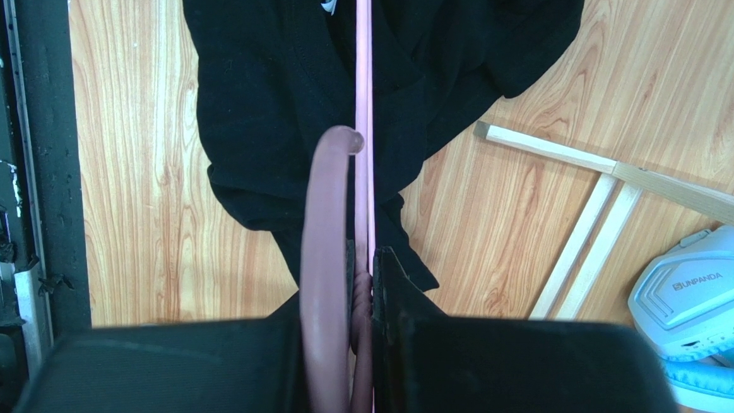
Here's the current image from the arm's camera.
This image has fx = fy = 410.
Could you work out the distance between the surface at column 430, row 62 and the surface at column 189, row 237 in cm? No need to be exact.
23 cm
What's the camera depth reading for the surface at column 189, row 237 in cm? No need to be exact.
33 cm
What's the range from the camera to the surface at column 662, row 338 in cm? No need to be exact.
37 cm
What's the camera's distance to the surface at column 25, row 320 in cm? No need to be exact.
33 cm
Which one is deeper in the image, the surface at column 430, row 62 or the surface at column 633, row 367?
The surface at column 430, row 62
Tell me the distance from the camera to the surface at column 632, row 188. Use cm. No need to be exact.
34 cm
